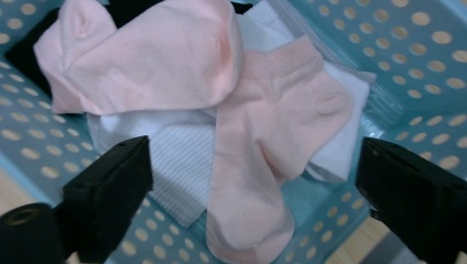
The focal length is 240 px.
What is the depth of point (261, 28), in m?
0.175
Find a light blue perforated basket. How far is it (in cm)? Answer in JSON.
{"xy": [398, 39], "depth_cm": 14.7}
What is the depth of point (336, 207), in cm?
17.4
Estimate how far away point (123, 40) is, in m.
0.150
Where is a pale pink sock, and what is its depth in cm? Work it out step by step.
Location: (284, 111)
Edges: (216, 125), (304, 167)
Size in the image = sqrt((304 - 216)**2 + (167 - 125)**2) = 98 px
Real size ~ 7.0 cm
Depth = focal length * real size / size in the image = 240 * 7.0 / 98 = 17.1 cm
